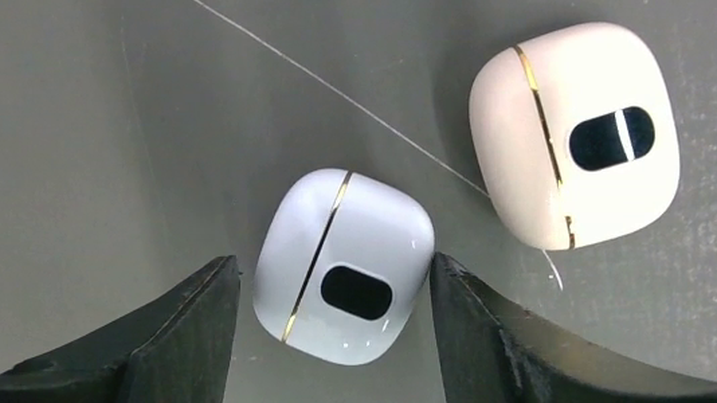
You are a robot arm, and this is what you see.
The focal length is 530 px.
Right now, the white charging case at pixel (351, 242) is 0.016 m from the gripper tips.
